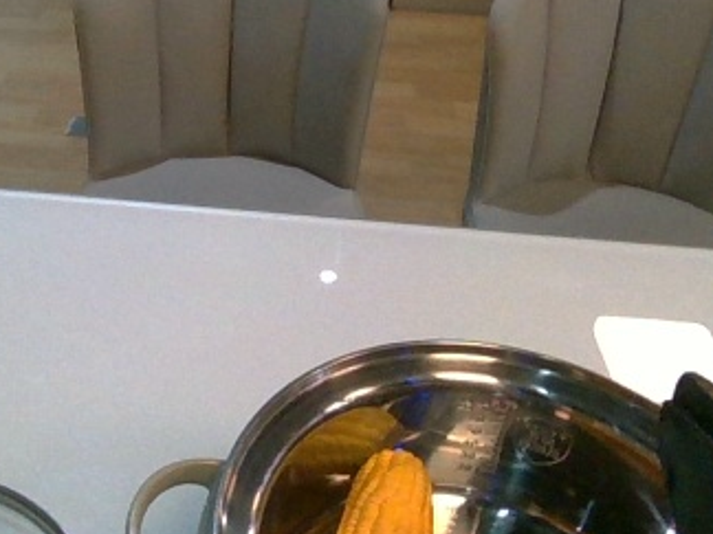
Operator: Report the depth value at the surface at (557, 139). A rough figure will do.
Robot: 1.5 metres.
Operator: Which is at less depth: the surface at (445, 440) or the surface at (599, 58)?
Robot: The surface at (445, 440).
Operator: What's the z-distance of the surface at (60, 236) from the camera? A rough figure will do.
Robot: 0.8 metres.
